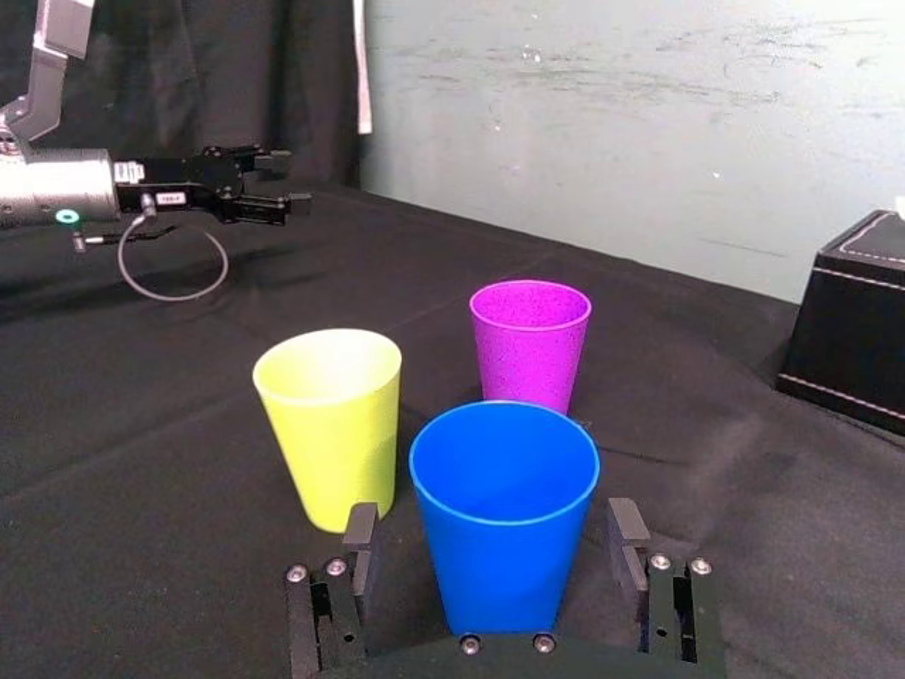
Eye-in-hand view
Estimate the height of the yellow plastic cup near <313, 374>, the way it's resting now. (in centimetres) ~8.2 cm
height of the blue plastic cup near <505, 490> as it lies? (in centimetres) ~8.4 cm
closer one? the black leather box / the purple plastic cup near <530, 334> The purple plastic cup
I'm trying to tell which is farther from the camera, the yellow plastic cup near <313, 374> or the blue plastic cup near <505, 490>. The yellow plastic cup
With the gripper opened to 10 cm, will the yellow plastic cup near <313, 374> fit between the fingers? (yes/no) Yes
